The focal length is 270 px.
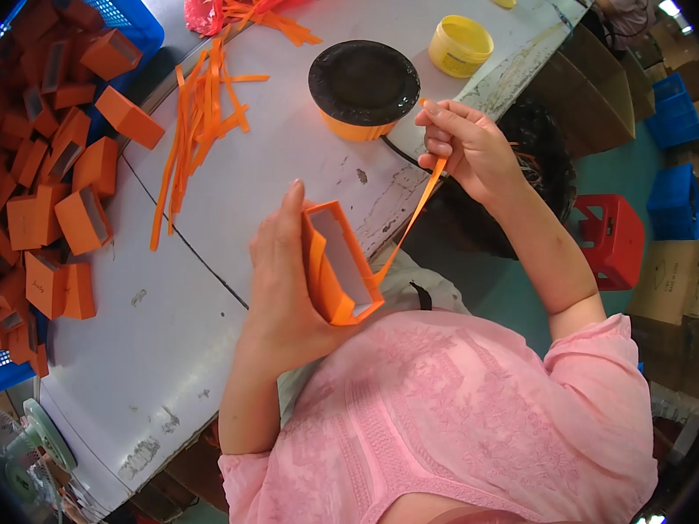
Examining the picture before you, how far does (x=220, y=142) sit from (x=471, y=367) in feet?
1.268

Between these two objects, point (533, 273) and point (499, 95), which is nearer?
point (533, 273)

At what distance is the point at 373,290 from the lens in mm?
221

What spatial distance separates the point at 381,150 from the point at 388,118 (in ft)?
0.238

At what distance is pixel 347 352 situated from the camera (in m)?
0.322

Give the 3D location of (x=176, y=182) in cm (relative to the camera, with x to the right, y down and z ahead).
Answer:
(-23.0, -10.4, 29.3)

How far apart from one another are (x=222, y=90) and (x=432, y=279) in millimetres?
453

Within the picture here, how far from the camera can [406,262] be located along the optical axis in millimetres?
601

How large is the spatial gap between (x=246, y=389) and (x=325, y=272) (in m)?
0.137

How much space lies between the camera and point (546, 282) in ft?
0.829

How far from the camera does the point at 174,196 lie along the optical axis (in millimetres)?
295

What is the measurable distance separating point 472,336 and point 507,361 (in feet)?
0.175

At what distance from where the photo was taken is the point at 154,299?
299 millimetres

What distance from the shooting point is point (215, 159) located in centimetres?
29.9

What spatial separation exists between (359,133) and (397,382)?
280 millimetres

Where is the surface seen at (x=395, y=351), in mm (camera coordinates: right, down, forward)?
(52, 102, 291)

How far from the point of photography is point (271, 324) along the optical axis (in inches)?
7.67

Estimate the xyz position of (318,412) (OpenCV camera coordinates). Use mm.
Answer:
(-32, 157, 249)

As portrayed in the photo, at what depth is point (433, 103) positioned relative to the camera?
0.222m
